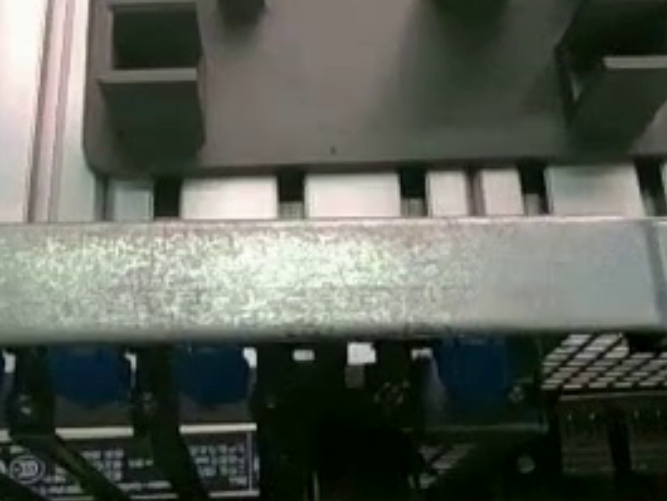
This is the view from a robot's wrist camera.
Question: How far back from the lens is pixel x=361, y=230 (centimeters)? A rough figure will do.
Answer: 14

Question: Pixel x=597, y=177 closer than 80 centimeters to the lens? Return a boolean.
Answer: true

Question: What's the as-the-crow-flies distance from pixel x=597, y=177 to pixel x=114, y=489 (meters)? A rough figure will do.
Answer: 0.19

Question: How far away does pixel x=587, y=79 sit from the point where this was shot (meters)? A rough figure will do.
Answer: 0.33

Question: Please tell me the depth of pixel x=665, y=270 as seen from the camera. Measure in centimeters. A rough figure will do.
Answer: 14

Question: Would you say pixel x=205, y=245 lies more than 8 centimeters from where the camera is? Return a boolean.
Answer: true

